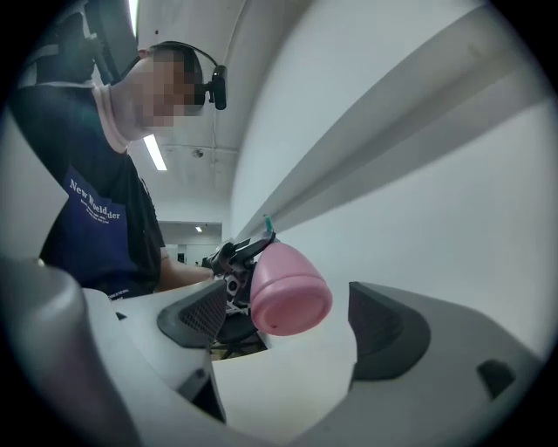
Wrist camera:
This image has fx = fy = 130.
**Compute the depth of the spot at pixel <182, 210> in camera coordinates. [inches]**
It's roughly 116.3 in from the lens.

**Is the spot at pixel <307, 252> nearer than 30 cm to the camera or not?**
no

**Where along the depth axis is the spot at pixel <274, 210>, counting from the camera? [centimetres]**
The camera is 95.5 cm from the spot at pixel <274, 210>.

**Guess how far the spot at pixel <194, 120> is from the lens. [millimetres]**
About 1634 mm.

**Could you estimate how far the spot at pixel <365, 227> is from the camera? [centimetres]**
That's 38.4 cm.

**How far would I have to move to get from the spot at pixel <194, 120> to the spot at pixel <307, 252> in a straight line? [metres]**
It's about 2.589 m.

